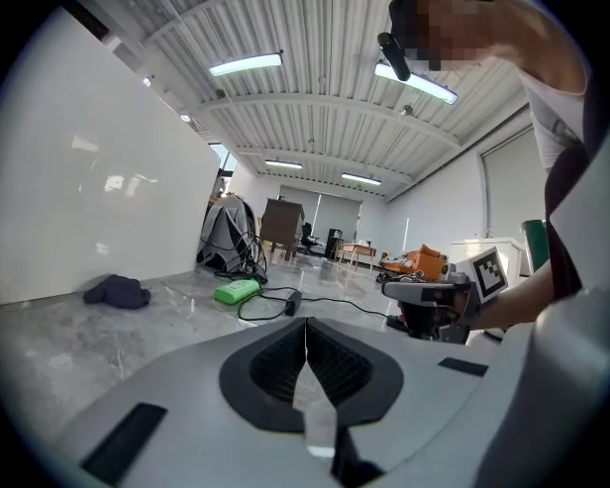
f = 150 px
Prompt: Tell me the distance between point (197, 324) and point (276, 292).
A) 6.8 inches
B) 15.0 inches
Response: B

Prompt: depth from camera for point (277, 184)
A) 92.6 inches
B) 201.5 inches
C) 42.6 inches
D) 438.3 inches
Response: B

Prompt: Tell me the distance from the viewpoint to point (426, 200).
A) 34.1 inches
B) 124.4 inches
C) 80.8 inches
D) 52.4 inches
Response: B

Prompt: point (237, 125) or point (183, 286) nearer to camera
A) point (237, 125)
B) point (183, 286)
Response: B

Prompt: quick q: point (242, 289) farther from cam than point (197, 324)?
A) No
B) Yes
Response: B

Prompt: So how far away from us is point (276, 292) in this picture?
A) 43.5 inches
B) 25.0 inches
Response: B

